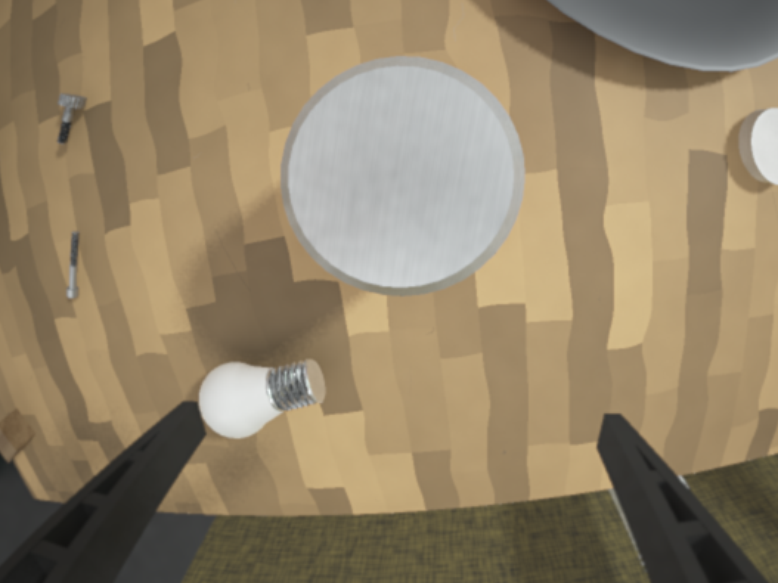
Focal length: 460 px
The Euclidean distance from the gripper fingertips to the can is 0.072 m.
The side-to-side move that centers the gripper on the bulb is 0.090 m left.
The gripper, to aim squarely at the bolt located at (68, 114), must move in the image up.
